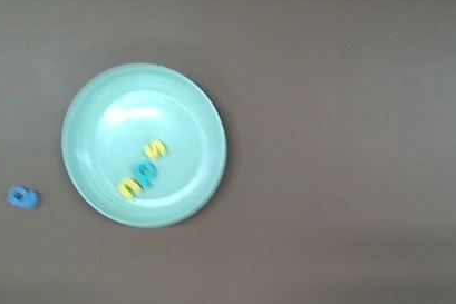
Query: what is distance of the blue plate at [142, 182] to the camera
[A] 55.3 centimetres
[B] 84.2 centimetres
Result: A
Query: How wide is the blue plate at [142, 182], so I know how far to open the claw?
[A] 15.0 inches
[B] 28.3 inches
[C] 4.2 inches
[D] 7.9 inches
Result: D
